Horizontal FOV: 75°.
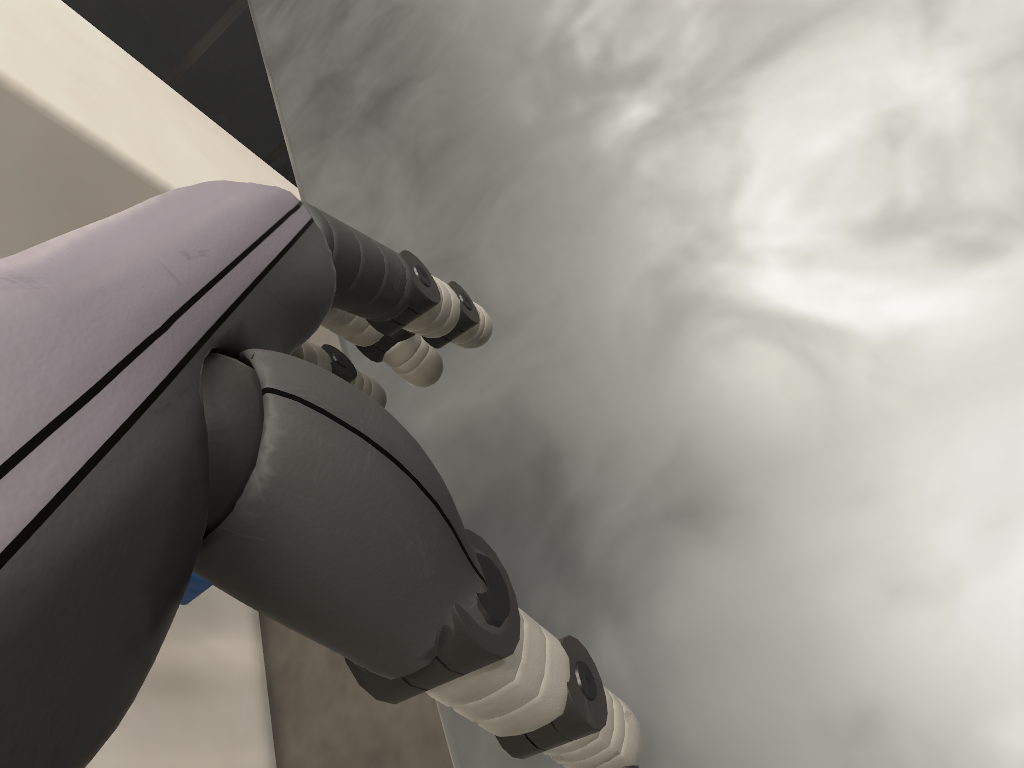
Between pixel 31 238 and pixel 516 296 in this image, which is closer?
pixel 516 296

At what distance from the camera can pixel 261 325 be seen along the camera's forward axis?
8.8 centimetres

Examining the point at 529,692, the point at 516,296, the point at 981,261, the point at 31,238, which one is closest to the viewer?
the point at 529,692

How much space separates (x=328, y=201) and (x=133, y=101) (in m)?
1.156

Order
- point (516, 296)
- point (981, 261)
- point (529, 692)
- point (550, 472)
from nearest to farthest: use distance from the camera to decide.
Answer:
1. point (529, 692)
2. point (981, 261)
3. point (550, 472)
4. point (516, 296)

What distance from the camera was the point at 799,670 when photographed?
0.538 feet

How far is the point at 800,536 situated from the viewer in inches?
6.93

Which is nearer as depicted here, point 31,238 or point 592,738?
point 592,738

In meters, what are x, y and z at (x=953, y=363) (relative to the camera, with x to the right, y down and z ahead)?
(0.115, -0.005, 0.173)

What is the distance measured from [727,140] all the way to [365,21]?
313 millimetres

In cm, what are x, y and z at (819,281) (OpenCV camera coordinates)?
(9.4, -3.1, 20.1)

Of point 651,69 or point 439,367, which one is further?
point 651,69

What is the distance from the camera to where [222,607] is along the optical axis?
145.4cm

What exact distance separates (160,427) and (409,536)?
0.034 metres

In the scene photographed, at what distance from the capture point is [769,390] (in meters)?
0.196

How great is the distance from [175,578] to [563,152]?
0.852ft

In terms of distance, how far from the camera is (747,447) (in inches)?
7.60

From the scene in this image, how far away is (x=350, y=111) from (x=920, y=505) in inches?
14.67

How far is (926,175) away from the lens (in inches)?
7.74

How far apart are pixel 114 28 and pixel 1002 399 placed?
185.9cm

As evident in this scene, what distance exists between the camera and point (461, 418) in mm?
258

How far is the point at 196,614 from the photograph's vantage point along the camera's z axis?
138.9 centimetres

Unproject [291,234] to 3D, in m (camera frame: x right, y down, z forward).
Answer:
(-0.035, -0.024, 0.106)
